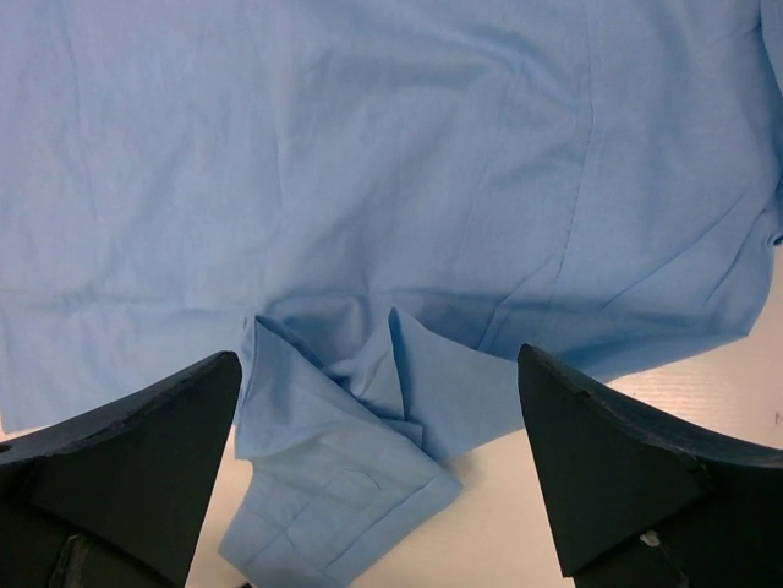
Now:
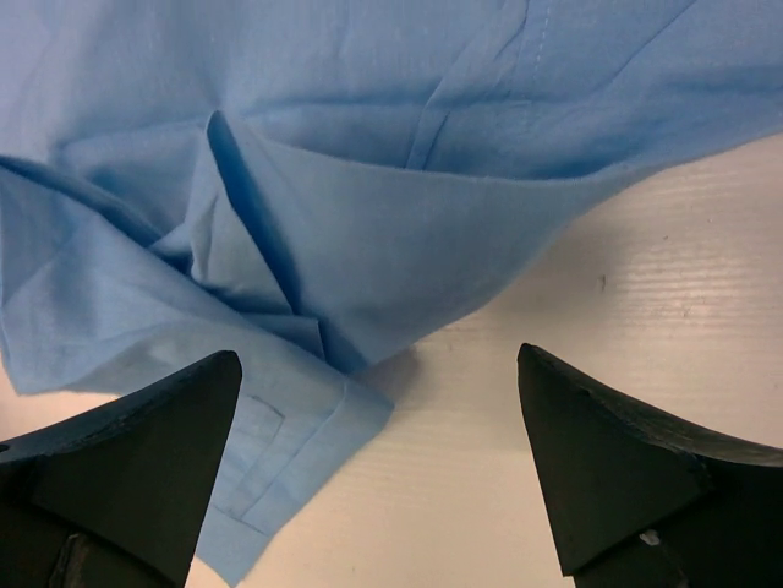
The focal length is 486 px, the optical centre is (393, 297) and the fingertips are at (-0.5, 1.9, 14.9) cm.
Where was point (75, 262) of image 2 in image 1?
[283, 378]
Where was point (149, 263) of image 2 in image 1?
[327, 382]
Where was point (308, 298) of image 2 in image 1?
[417, 412]
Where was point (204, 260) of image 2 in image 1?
[367, 385]
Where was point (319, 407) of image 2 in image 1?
[414, 484]
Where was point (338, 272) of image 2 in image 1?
[440, 397]
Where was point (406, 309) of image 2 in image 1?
[479, 423]
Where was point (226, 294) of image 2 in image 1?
[370, 405]
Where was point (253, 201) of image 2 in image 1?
[402, 355]
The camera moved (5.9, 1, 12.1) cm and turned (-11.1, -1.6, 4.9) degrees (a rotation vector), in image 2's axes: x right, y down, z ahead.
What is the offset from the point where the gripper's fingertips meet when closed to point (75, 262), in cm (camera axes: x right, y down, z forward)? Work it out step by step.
In image 1: (283, 378)
Lens distortion: small
Corrected for the turn = (283, 378) rotated by (11.1, 1.6, -4.9) degrees = (302, 291)
Parallax in x = 302 − 75 = 227 px
Pixels from centre = 302 − 393 = -91 px
Depth = (focal length × move right − pixels from centre × move ahead) / parallax = (486 × 5.9 − (-91) × 12.1) / 227 = (2867.4 − (-1101.1)) / 227 = 3968.5 / 227 = 17.5 cm
Right of the camera ≈ -11.7 cm
Down from the camera ≈ -1.3 cm
Offset = (right, down, depth) − fingertips = (-11.7, -1.3, 17.5) − (-0.5, 1.9, 14.9) = (-11.2, -3.2, 2.6) cm
Is that point where the fingertips would close? no
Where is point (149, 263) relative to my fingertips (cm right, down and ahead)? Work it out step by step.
In image 1: (327, 382)
Lens distortion: small
Corrected for the turn = (327, 382) rotated by (11.1, 1.6, -4.9) degrees = (345, 292)
Parallax in x = 345 − 149 = 196 px
Pixels from centre = 345 − 393 = -48 px
Depth = (focal length × move right − pixels from centre × move ahead) / parallax = (486 × 5.9 − (-48) × 12.1) / 196 = (2867.4 − (-580.8)) / 196 = 3448.2 / 196 = 17.6 cm
Right of the camera = (x − centre x) × depth / focal length = (149 − 393) × 17.6 / 486 = -8.8 cm
Down from the camera = (y − centre y) × depth / focal length = (263 − 297) × 17.6 / 486 = -1.2 cm
Offset = (right, down, depth) − fingertips = (-8.8, -1.2, 17.6) − (-0.5, 1.9, 14.9) = (-8.3, -3.1, 2.7) cm
Is that point where the fingertips would close? no
